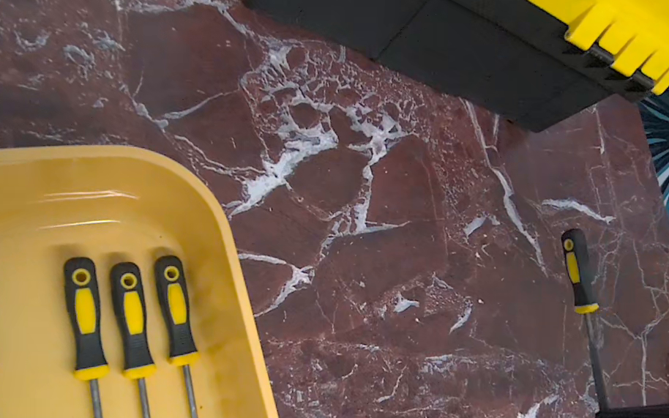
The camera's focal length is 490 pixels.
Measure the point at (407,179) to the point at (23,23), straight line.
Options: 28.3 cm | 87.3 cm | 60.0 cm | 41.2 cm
28.3 cm
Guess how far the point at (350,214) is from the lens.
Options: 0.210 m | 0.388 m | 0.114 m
0.388 m
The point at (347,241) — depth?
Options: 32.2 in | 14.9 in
14.9 in
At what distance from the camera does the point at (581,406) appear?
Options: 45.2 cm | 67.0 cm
45.2 cm
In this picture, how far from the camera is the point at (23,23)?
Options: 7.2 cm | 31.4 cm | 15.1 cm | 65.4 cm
31.4 cm
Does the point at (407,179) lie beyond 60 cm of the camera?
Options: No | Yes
No
